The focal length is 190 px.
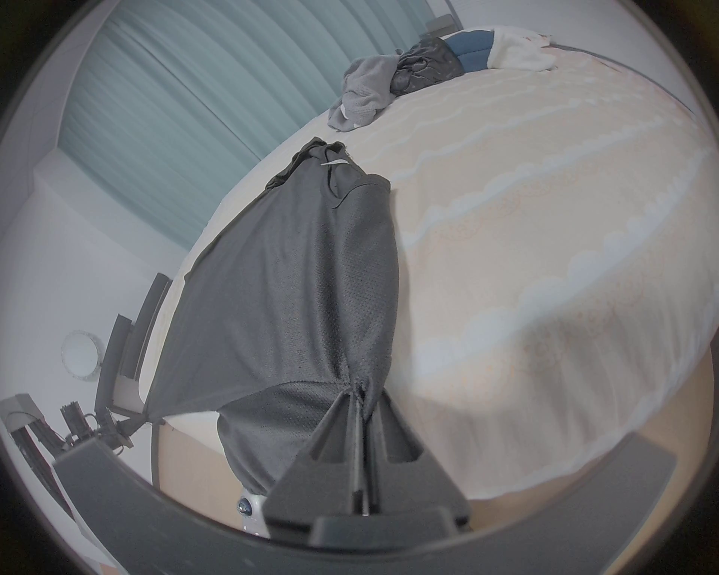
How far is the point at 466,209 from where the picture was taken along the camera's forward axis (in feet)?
0.361

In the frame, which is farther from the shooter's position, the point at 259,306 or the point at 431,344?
the point at 259,306

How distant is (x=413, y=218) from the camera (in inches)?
5.12

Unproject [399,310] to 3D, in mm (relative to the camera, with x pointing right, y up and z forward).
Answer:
(22, -12, 104)

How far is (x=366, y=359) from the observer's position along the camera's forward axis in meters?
0.084

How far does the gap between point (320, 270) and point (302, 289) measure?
2.0 cm

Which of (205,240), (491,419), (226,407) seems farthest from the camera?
(205,240)

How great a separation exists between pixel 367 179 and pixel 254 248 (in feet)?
0.560

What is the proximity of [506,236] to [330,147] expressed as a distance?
0.276 metres

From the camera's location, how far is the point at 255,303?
0.556 feet

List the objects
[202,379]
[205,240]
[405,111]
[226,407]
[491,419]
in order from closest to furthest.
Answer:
[491,419] < [226,407] < [202,379] < [405,111] < [205,240]

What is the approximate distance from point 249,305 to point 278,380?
9.4 cm

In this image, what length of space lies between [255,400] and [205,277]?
328mm

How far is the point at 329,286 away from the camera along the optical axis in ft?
0.405

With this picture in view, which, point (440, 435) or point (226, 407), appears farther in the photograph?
point (226, 407)

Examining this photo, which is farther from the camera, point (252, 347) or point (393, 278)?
point (252, 347)

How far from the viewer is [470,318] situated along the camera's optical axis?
3.25 inches

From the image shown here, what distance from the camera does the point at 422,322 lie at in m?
0.094

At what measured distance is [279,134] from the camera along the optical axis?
118.6 cm

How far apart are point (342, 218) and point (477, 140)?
147mm

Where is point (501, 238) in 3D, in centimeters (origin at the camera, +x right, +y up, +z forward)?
(7.7, 2.7, 8.9)

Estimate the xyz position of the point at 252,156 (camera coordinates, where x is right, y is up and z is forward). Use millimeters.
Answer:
(-881, 1084, 1290)

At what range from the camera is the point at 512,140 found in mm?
113
